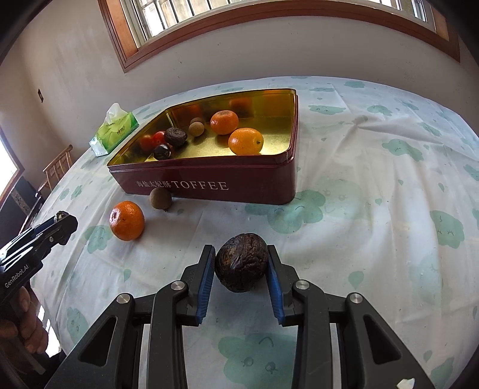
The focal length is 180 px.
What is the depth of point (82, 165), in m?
0.418
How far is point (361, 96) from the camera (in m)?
0.289
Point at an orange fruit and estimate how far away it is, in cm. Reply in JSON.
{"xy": [127, 217], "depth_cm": 15.3}
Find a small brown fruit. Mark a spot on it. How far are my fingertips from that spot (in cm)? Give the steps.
Where the fingertips would meet: pixel (240, 254), depth ~ 12.9 cm
Small brown fruit: pixel (160, 197), depth ~ 17.6 cm
Forward = object depth - fingertip depth = 17.6 - 12.9 = 4.7 cm
Right of the fingertips ~ -8.1 cm
Down from the fingertips ~ -4.2 cm
Straight-line distance = sqrt(forward**2 + right**2 + down**2) = sqrt(4.7**2 + (-8.1)**2 + (-4.2)**2) = 10.3 cm
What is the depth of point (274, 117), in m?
0.264
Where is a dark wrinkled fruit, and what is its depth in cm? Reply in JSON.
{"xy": [242, 259], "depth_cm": 9.6}
